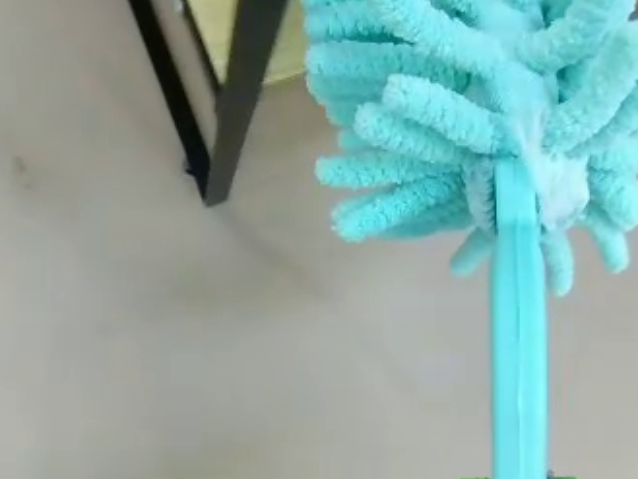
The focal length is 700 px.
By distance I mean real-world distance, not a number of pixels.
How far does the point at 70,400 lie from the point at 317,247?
0.15m

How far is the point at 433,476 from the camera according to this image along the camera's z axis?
1.283ft

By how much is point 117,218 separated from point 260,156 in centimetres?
8.5

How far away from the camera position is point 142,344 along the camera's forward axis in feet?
1.07

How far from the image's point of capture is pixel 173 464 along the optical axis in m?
0.32

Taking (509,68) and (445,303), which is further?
(445,303)

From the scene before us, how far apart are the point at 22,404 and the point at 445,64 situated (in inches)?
9.88

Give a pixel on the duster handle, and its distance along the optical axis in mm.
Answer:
(518, 383), 120 mm

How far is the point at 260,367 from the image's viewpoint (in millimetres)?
354

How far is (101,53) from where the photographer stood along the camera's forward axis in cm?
34.3

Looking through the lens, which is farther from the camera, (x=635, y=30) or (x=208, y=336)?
(x=208, y=336)

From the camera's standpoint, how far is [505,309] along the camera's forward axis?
124 millimetres

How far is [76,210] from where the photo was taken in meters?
0.32

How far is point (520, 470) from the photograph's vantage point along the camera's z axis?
4.51 inches

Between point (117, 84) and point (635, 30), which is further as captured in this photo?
point (117, 84)

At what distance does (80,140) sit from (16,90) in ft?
0.14

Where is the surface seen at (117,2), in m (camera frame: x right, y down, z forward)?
(-0.103, -0.129, 0.351)

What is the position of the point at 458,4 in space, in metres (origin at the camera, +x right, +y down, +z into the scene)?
(0.028, -0.047, 0.132)
